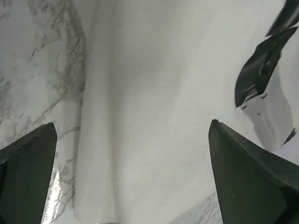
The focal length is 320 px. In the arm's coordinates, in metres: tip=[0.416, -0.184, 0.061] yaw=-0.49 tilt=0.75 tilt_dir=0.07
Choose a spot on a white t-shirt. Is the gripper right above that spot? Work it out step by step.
White t-shirt: pixel (171, 57)
Spot straight below the gripper: (86, 97)
Offset right in the image ~ 0.035 m
Offset up in the image ~ 0.023 m
Image right, in the arm's axes = (cos(yaw), sin(yaw)) = (cos(-0.49), sin(-0.49)) = (0.882, -0.471)
Image up, in the arm's axes = (-sin(yaw), cos(yaw)) = (0.471, 0.882)
Move = offset right * image right + offset up * image up = 0.035 * (0.882, -0.471) + 0.023 * (0.471, 0.882) = (0.042, 0.004) m
Target = tip + move = (0.416, -0.184) + (0.042, 0.004) = (0.458, -0.180) m
Length of the move = sqrt(0.042**2 + 0.004**2) = 0.042 m
Lined up (within 0.02 m)? 0.042 >= 0.02, so no
